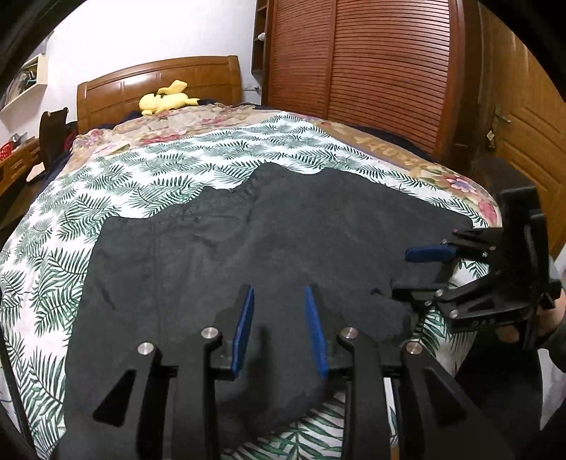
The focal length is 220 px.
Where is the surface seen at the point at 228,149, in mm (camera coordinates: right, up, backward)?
(-166, 269, -628)

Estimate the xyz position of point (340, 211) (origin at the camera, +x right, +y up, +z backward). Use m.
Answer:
(0.082, 0.034, -0.296)

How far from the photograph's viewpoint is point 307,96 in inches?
45.58

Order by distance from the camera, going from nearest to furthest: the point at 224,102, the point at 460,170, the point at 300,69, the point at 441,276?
the point at 441,276 < the point at 460,170 < the point at 300,69 < the point at 224,102

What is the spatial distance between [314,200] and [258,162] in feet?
0.96

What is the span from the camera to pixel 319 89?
1.04 meters

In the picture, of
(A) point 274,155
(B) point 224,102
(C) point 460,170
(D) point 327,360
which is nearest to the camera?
(D) point 327,360

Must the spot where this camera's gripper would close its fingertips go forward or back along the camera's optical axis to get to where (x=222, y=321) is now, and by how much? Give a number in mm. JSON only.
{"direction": "back", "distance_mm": 44}

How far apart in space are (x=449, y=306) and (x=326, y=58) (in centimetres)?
130.9

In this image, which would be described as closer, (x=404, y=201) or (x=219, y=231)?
(x=219, y=231)

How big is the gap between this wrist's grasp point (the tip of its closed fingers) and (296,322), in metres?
0.04

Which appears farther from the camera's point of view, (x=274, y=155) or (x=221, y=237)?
(x=274, y=155)

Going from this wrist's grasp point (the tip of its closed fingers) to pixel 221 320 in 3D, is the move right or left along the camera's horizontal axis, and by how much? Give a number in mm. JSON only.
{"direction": "left", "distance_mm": 26}

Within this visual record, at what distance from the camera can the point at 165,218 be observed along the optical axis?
0.911 feet

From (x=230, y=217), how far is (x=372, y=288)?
0.622 feet

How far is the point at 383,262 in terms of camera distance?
0.724 ft

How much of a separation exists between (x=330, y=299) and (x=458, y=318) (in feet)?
0.35

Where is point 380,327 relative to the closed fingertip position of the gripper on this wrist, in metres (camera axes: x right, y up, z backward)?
(0.080, -0.039, -0.020)

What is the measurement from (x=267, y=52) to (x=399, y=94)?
116.6 centimetres

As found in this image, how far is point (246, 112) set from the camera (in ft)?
4.06

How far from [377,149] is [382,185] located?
0.37 metres

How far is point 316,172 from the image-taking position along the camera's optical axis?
46.0 cm

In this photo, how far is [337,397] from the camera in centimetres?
13.1

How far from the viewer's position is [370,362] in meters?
0.06

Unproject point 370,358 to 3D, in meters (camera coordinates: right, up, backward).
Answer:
(0.031, -0.043, -0.063)

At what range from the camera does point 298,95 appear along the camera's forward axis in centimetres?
121.7

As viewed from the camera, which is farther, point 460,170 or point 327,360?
point 460,170
